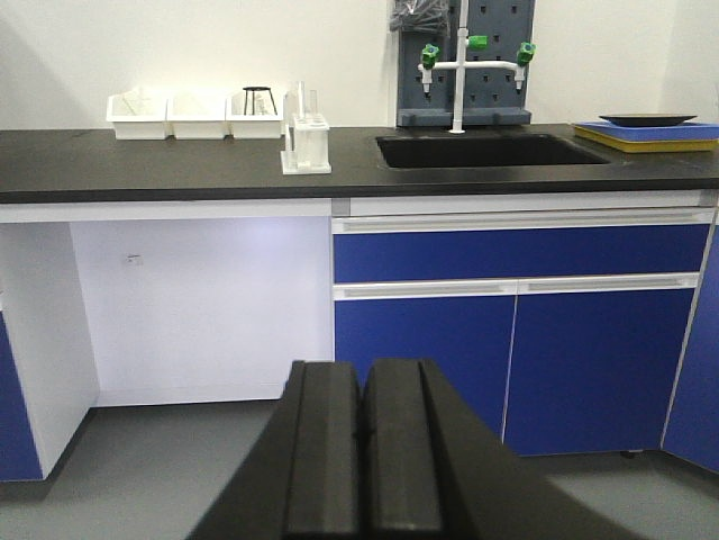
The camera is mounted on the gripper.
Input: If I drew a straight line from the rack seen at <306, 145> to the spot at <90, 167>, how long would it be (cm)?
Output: approx. 48.1 cm
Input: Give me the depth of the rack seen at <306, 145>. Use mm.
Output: approx. 1149 mm
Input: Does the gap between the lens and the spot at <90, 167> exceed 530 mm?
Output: yes
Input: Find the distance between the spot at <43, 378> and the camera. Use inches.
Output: approx. 50.1 in
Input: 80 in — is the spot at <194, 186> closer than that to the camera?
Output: yes
